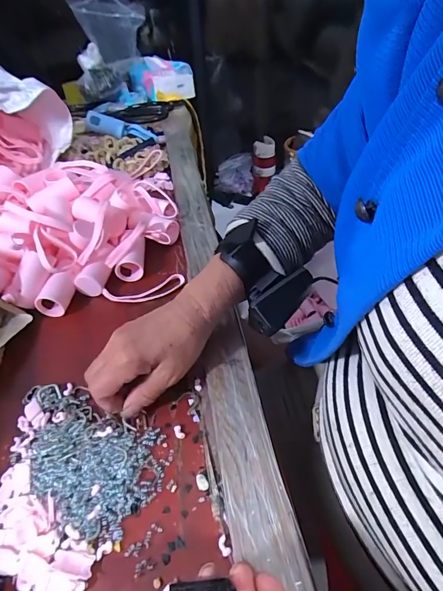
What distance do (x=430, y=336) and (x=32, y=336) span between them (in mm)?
369

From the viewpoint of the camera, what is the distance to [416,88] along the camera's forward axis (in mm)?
167

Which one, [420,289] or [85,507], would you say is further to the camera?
[85,507]

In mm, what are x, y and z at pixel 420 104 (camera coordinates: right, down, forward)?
(91, -87, 168)

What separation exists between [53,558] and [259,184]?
1.289 meters

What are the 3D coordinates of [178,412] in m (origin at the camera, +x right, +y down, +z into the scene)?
(-0.037, 0.101, 0.317)

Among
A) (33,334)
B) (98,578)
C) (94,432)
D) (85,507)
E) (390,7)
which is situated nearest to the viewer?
(390,7)

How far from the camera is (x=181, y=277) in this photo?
16.60 inches

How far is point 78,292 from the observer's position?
16.43 inches

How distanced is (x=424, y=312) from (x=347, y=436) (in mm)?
130

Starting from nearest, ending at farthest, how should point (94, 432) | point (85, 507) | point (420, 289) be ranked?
1. point (420, 289)
2. point (85, 507)
3. point (94, 432)

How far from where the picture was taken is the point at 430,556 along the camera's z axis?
198mm

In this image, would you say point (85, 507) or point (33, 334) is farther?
point (33, 334)

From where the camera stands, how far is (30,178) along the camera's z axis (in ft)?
1.616

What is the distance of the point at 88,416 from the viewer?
31.7 centimetres

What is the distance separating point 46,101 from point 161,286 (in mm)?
339

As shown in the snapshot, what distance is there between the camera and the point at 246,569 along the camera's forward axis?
7.53 inches

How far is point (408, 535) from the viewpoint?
0.209m

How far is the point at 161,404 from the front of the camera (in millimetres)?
324

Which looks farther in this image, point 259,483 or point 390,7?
point 259,483

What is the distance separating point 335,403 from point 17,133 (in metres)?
0.618

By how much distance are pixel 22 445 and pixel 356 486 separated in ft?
0.852

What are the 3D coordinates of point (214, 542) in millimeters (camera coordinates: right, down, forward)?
(-5, 167, 249)
